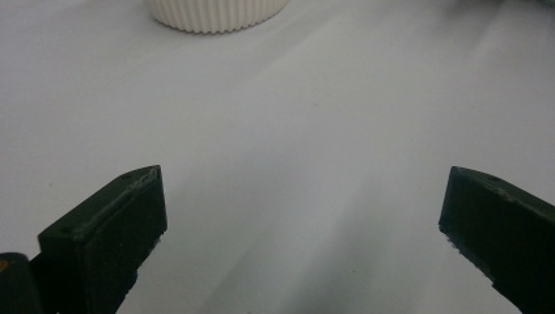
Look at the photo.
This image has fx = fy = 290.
the depth at the surface at 424,81?
A) 66.4 centimetres
B) 38.4 centimetres
C) 22.3 centimetres
C) 22.3 centimetres
Less than 30 centimetres from the camera: is that where the surface at 30,178 is?
A) No
B) Yes
B) Yes
Guess how far the surface at 159,229 is from the lens.
A) 8.5 centimetres
B) 6.0 centimetres
A) 8.5 centimetres
Say the depth of the surface at 102,63.
A) 21.8 centimetres
B) 47.5 centimetres
C) 10.0 centimetres
A) 21.8 centimetres
Roughly how far is the surface at 444,79 from the surface at 424,81 in the actual scene?
1.8 centimetres.
